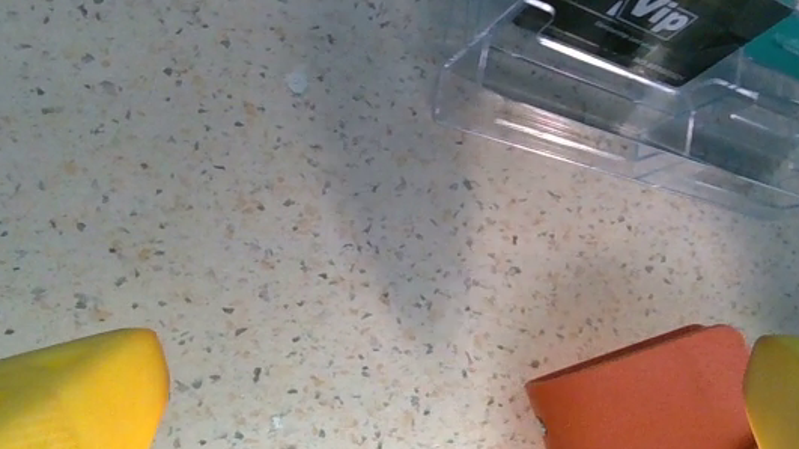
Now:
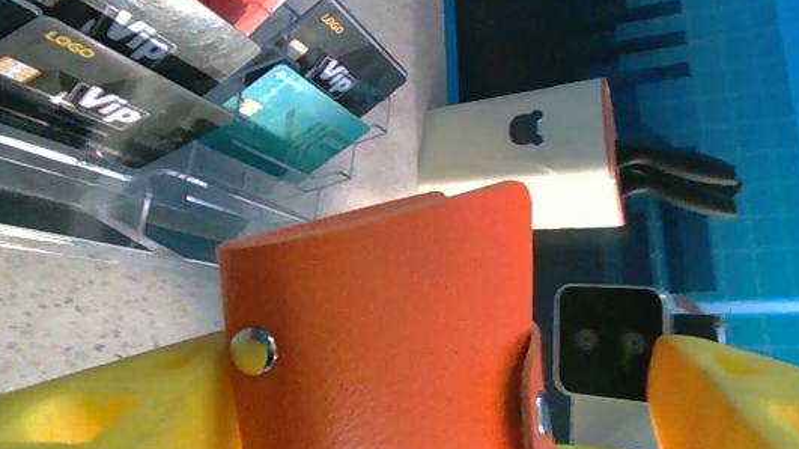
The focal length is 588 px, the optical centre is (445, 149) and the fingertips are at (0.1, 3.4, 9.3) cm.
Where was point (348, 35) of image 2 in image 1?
out of view
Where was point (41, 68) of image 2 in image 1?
out of view
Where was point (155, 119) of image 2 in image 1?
[703, 23]
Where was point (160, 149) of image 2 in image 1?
[702, 62]
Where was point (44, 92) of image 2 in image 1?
[603, 4]
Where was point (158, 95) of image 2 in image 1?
out of view
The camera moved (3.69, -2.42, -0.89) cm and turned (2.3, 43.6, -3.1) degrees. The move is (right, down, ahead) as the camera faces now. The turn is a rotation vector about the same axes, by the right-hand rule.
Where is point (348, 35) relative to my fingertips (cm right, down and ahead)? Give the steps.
In image 1: out of view, so can't triangulate
Depth by eye ≈ 27.8 cm
Right of the camera = (x - centre x) × depth / focal length = (348 - 445) × 27.8 / 588 = -4.6 cm
Down from the camera = (y - centre y) × depth / focal length = (35 - 149) × 27.8 / 588 = -5.4 cm
Offset = (right, down, depth) - fingertips = (-4.6, -5.4, 27.8) - (0.1, 3.4, 9.3) = (-4.7, -8.8, 18.5) cm
Is that point where the fingertips would close? no
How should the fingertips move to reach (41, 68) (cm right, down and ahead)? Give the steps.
In image 1: out of view, so can't triangulate
Depth by eye ≈ 18.6 cm
Right of the camera ≈ -13.0 cm
Down from the camera ≈ -2.6 cm
Offset = (right, down, depth) - fingertips = (-13.0, -2.6, 18.6) - (0.1, 3.4, 9.3) = (-13.1, -6.0, 9.3) cm
Is that point where the fingertips would close? no
